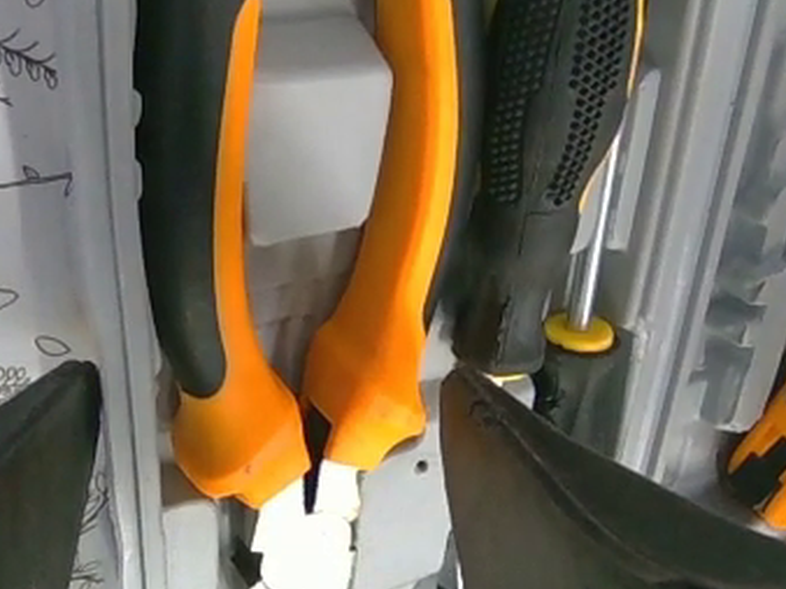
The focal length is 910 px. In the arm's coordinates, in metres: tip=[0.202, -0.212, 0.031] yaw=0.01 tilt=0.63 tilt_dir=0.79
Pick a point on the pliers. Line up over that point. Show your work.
Pliers: pixel (284, 455)
Spot straight below the gripper: (263, 381)
Error right in the image ≈ 0.003 m
Error up in the image ≈ -0.014 m
Image right, in the arm's axes = (cos(yaw), sin(yaw)) = (cos(0.01), sin(0.01)) = (1.000, 0.010)
Image up, in the arm's axes = (-sin(yaw), cos(yaw)) = (-0.010, 1.000)
Move = error right * image right + error up * image up = 0.003 * (1.000, 0.010) + (-0.014) * (-0.010, 1.000) = (0.003, -0.014) m
Target = tip + move = (0.202, -0.212) + (0.003, -0.014) = (0.205, -0.226) m
Distance to move = sqrt(0.003^2 + (-0.014)^2) = 0.014 m
Lined up before the move (within 0.02 m)? 0.014 < 0.02, so yes
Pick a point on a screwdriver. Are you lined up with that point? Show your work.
Screwdriver: pixel (568, 12)
Spot straight below the gripper: (263, 381)
Error right in the image ≈ 0.047 m
Error up in the image ≈ 0.058 m
Image right, in the arm's axes = (cos(yaw), sin(yaw)) = (cos(0.01), sin(0.01)) = (1.000, 0.010)
Image up, in the arm's axes = (-sin(yaw), cos(yaw)) = (-0.010, 1.000)
Move = error right * image right + error up * image up = 0.047 * (1.000, 0.010) + 0.058 * (-0.010, 1.000) = (0.046, 0.058) m
Target = tip + move = (0.202, -0.212) + (0.046, 0.058) = (0.248, -0.154) m
Distance to move = sqrt(0.046^2 + 0.058^2) = 0.074 m
Lined up (within 0.02 m)? 0.074 >= 0.02, so no
